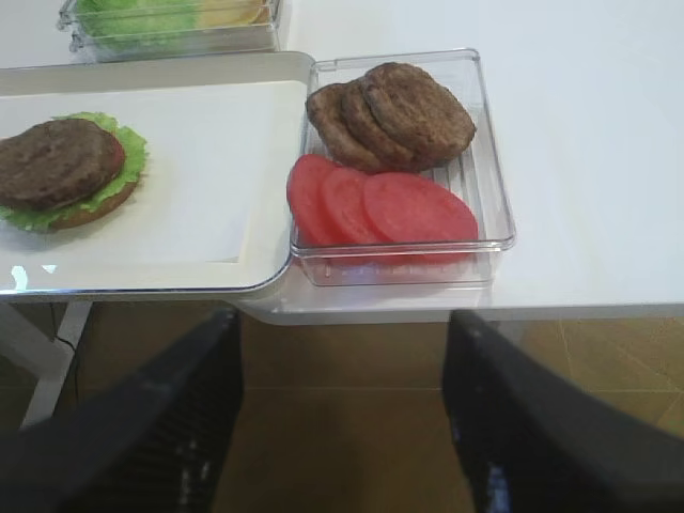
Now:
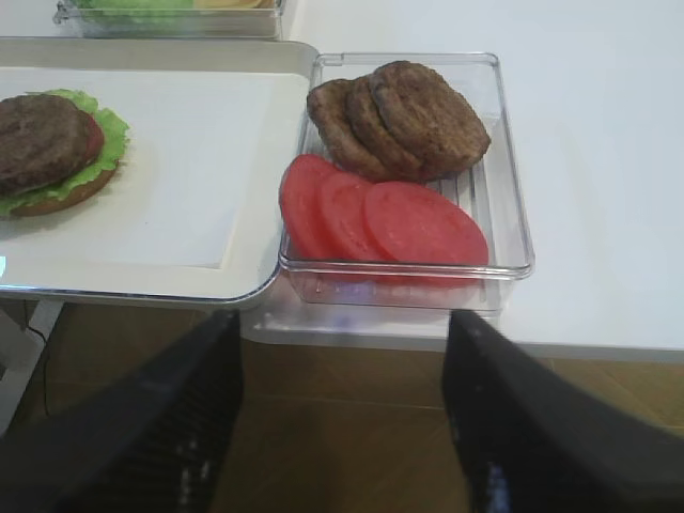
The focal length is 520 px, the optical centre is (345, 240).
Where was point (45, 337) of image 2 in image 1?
[74, 347]
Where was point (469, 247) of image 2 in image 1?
[460, 226]
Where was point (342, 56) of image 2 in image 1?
[335, 61]
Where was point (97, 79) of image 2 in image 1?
[113, 100]
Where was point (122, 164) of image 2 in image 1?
[143, 175]
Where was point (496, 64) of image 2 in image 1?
[477, 58]
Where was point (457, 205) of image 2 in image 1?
[449, 190]
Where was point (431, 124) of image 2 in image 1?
[419, 118]
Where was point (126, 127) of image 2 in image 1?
[144, 142]
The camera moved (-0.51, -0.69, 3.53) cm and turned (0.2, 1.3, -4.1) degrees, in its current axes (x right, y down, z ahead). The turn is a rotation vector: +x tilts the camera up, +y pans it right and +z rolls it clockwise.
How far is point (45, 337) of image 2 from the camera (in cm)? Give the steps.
Same point in image 1: (74, 347)
Lens distortion: small
Corrected for the turn = (74, 347) rotated by (-0.2, -1.3, 4.1) degrees = (51, 330)
Parallax in y = 330 - 337 = -7 px, too small to triangulate
Depth: about 119.3 cm
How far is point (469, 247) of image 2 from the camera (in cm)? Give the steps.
Same point in image 1: (460, 226)
Lens distortion: small
Corrected for the turn = (460, 226) rotated by (-0.2, -1.3, 4.1) degrees = (448, 236)
Parallax in x = 448 - 469 = -21 px
Pixels from centre = 448 - 345 = 103 px
Depth = (focal length * move right - pixels from centre * move ahead) / parallax = (520 * (-0.51) - 103 * 3.53) / (-21) = (-265.2 - 363.59) / (-21) = -628.79 / (-21) = 29.9 cm
